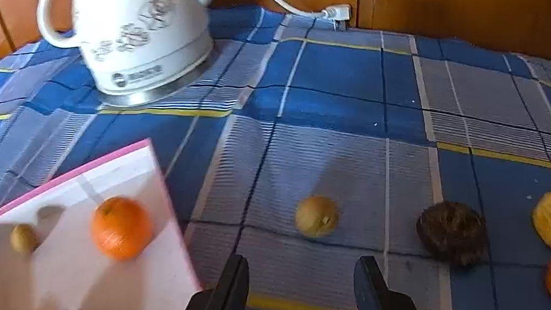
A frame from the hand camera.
> If the image were rotated 180 degrees, which side would the pink-rimmed white tray at (164, 252) be on, right or left?
1. left
2. right
2. right
> Scrolling through this picture from its lower end, which of the small tan fruit at (23, 238) or the white electric kettle do you come across first?
1. the white electric kettle
2. the small tan fruit
2. the small tan fruit
> For someone standing behind the camera and facing the same way, is the white electric kettle to their left or right of the small tan fruit at (23, 238)?
1. left
2. right
2. right
> If the tan round fruit at (316, 215) is going to bump into the dark brown fruit at (452, 241) by moving sideways, it has to move which way in the picture, left or right?
1. right
2. left
1. right
> Which vertical line of a 3x3 composition grid lies farther from the white electric kettle: right or left?
1. right
2. left
1. right
